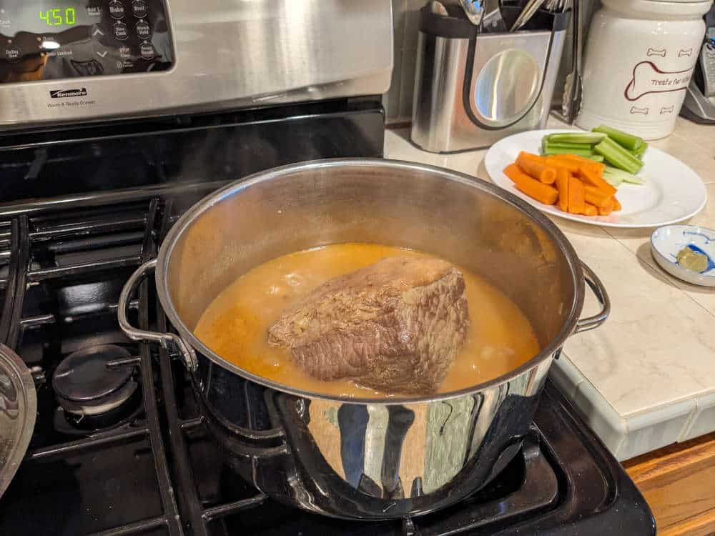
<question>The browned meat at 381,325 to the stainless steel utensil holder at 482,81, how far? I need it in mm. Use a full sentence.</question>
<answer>From the browned meat at 381,325 to the stainless steel utensil holder at 482,81 it is 391 mm.</answer>
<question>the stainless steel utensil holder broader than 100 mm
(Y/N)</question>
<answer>Y</answer>
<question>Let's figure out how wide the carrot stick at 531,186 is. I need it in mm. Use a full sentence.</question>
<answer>The width across the carrot stick at 531,186 works out to 20 mm.</answer>
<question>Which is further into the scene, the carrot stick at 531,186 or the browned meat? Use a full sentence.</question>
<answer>In terms of distance to the camera, between the carrot stick at 531,186 and the browned meat the larger belongs to the carrot stick.</answer>
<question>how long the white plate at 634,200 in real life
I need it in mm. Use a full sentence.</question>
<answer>The real-world length of the white plate at 634,200 comes to approximately 258 mm.</answer>
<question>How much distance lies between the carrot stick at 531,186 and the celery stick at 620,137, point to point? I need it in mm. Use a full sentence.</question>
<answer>From the carrot stick at 531,186 to the celery stick at 620,137 it is 163 mm.</answer>
